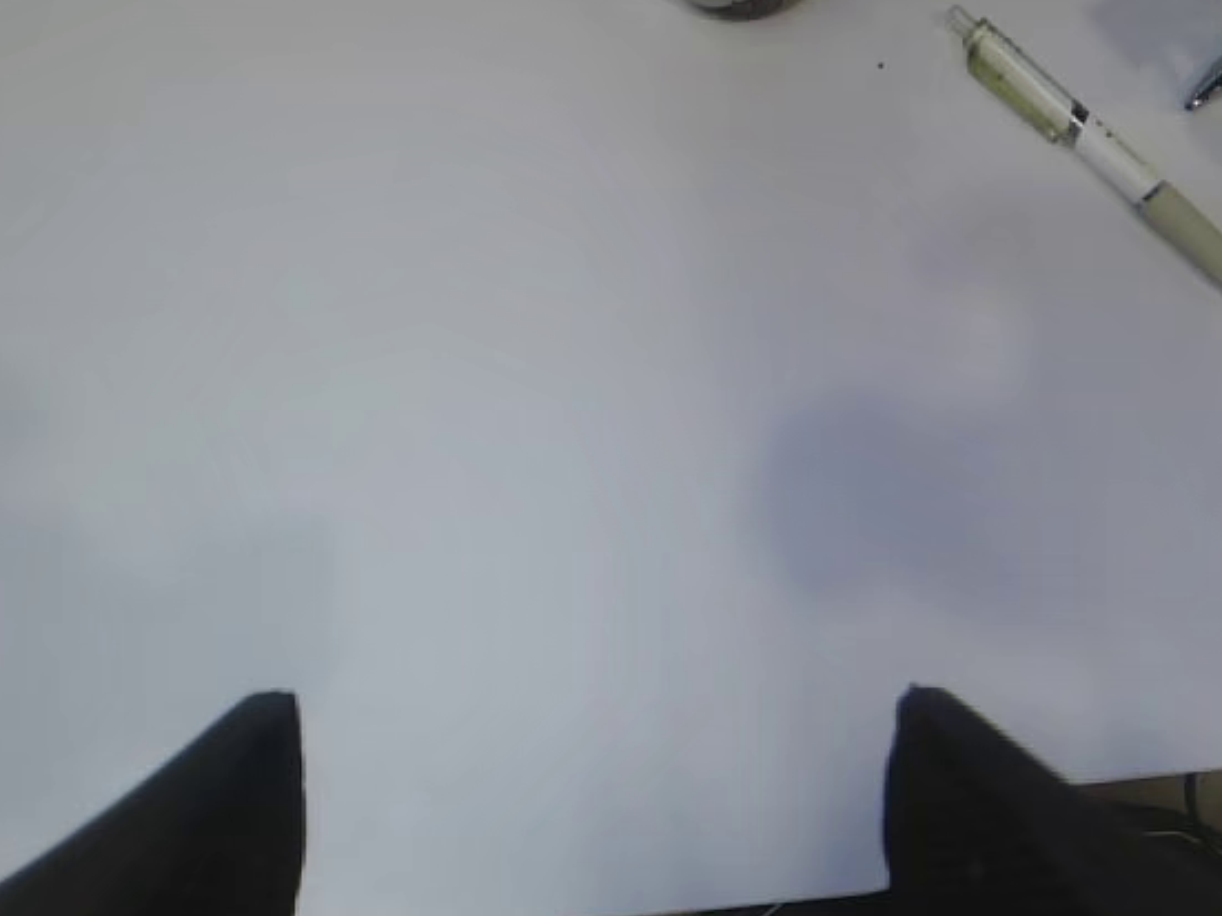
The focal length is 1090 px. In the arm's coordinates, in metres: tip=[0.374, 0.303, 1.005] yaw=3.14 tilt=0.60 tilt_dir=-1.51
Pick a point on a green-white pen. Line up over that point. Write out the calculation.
Green-white pen: pixel (999, 63)
Going straight down, the gripper lands at: (613, 744)
Gap right in the image ~ 0.135 m
Gap up in the image ~ 0.232 m
Image right, in the arm's axes = (cos(yaw), sin(yaw)) = (cos(3.14), sin(3.14)) = (-1.000, 0.002)
Image up, in the arm's axes = (-sin(yaw), cos(yaw)) = (-0.002, -1.000)
Move = gap right * image right + gap up * image up = 0.135 * (-1.000, 0.002) + 0.232 * (-0.002, -1.000) = (-0.135, -0.232) m
New position = tip + move = (0.374, 0.303) + (-0.135, -0.232) = (0.239, 0.071) m
Length of the move = sqrt((-0.135)**2 + (-0.232)**2) = 0.268 m
Already lined up (within 0.02 m)? 0.268 >= 0.02, so no
